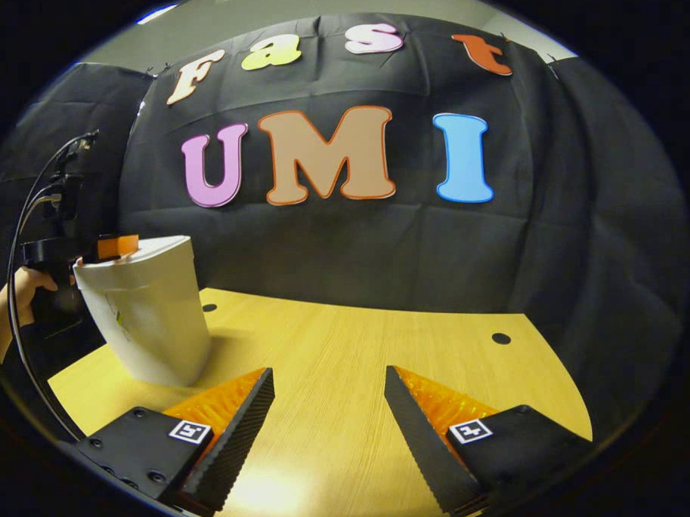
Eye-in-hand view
Which is farther away in this picture, the desktop located at <340, 382> or the point at <355, 305>? Use a full sentence.

For the desktop located at <340, 382> versus the point at <355, 305>, the deeper object is the point at <355, 305>.

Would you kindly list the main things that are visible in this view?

Visible are a wooden table, a white container, a black cloth backdrop, colourful letters, two gripper jaws, a dark device with a cable and part of a hand.

Need depth of the wooden table located at <363, 352> from the camera. Use a full sentence.

The z-distance from the camera to the wooden table located at <363, 352> is 54.7 centimetres.

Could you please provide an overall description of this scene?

A wooden table stands before a black cloth backdrop decorated with large, colourful letters. The two jaws of a gripper reach in from the bottom of the view, and a white container stands on the left side of the table. At the far left, a hand is partly visible beside a dark device with a cable.

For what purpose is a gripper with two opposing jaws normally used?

It is normally used to grasp, hold and move objects.

